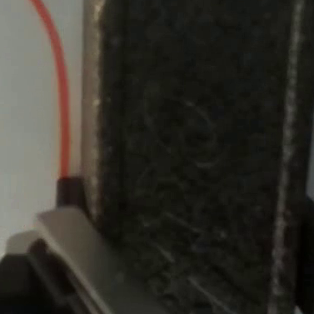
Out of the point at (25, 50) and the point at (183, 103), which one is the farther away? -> the point at (25, 50)
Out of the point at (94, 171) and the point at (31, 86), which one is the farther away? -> the point at (31, 86)
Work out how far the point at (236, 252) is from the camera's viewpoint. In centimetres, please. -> 14.2 cm
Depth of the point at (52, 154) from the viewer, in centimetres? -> 16.0 cm
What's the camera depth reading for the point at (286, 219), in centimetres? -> 14.3 cm
